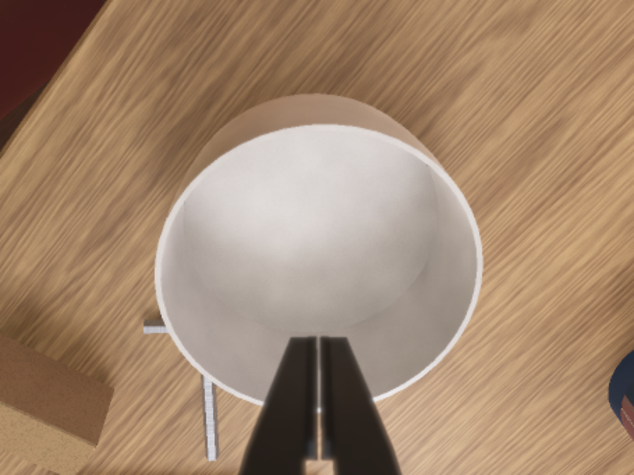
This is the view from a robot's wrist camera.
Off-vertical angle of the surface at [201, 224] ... 90 degrees
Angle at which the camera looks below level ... 63 degrees
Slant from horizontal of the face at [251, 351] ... 86 degrees
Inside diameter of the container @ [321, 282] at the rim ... 12.4 centimetres
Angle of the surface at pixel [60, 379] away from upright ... 0 degrees
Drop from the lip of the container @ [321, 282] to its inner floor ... 5.3 centimetres
